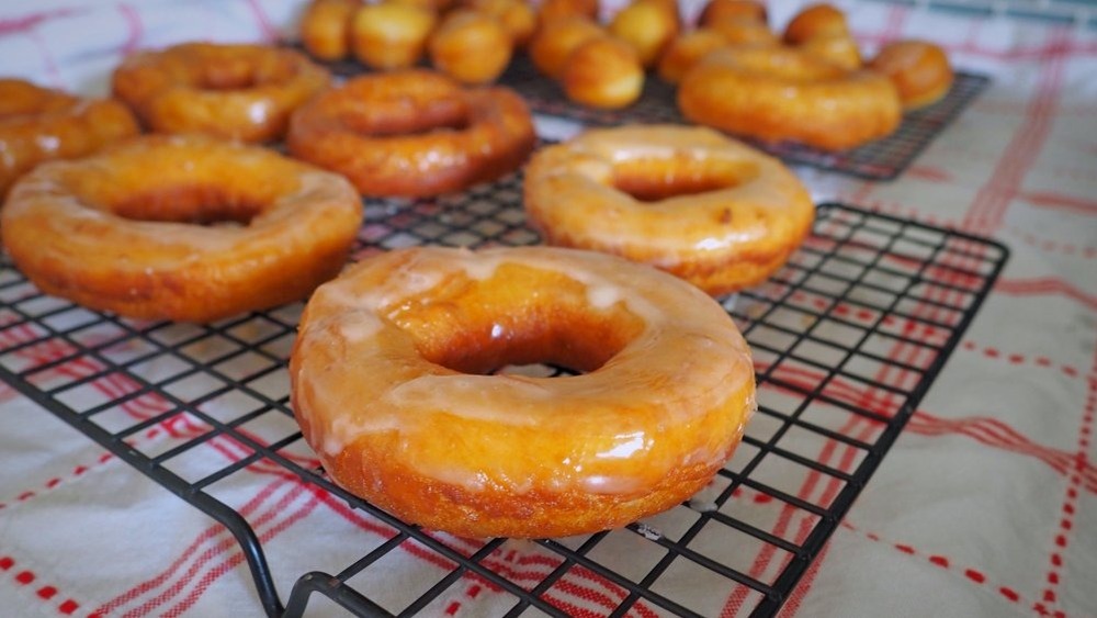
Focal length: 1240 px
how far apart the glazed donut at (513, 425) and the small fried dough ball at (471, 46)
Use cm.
They're about 29.3 cm apart.

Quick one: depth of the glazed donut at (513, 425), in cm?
25.1 cm or so.

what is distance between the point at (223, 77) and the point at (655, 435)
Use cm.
Close to 29.2 cm.

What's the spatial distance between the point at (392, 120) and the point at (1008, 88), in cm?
Around 28.9 cm.

